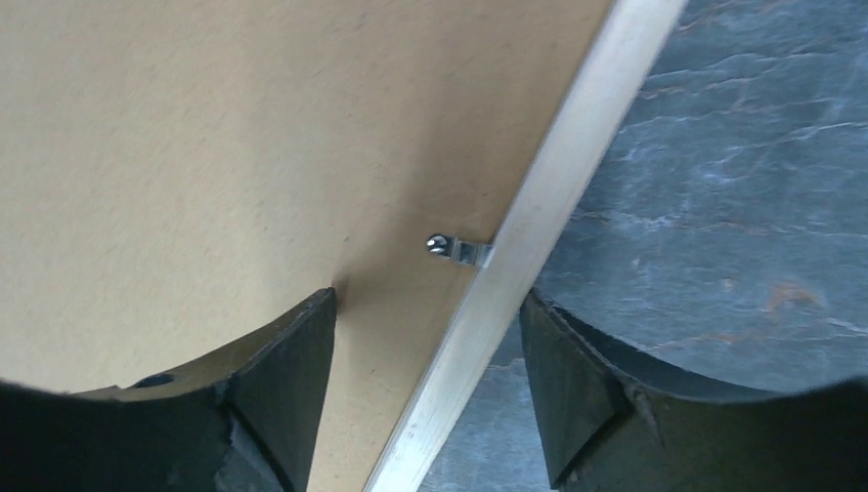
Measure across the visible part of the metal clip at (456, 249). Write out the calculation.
Actual size ≈ 2.2 cm
Edge pixels: (426, 243), (487, 256)
Apparent size = √((487 − 426)² + (256 − 243)²) = 62 px
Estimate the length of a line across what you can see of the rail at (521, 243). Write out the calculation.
Actual size ≈ 1.9 cm
Edge pixels: (497, 230), (547, 257)
Apparent size = √((547 − 497)² + (257 − 230)²) = 57 px
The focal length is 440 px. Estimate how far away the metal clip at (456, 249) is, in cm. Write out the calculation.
Distance = focal length × actual size / apparent size = 440 × 2.2 / 62 = 15.6 cm
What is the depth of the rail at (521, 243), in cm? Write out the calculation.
Distance = focal length × actual size / apparent size = 440 × 1.9 / 57 = 14.7 cm
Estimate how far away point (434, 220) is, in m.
0.153
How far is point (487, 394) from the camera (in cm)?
17.1
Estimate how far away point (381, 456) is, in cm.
18.1
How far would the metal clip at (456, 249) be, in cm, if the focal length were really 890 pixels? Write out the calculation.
Distance = focal length × actual size / apparent size = 890 × 2.2 / 62 = 31.6 cm
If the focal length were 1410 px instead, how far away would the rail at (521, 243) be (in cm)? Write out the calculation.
Distance = focal length × actual size / apparent size = 1410 × 1.9 / 57 = 47.0 cm
